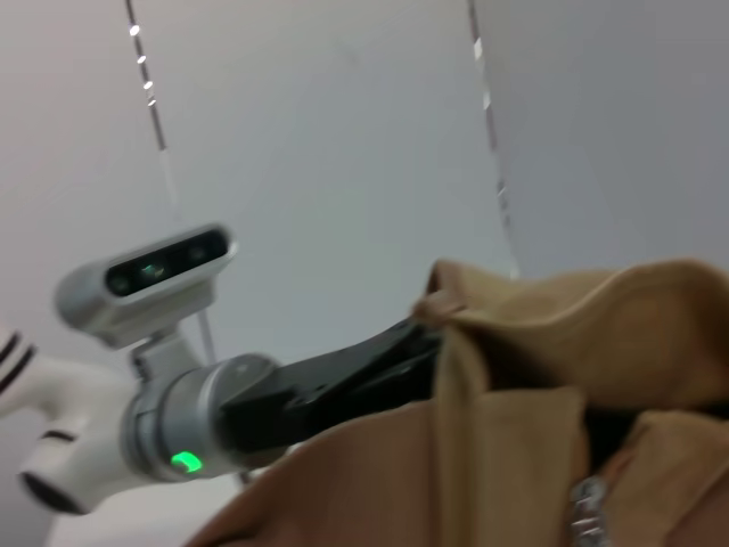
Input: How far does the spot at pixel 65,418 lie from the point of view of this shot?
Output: 41.9 centimetres
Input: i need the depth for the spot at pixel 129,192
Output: 75.9 centimetres
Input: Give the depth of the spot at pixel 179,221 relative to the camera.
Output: 77.8 centimetres
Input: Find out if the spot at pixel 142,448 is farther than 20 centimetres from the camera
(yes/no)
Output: Yes
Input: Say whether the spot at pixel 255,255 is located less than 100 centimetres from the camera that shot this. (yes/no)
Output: Yes
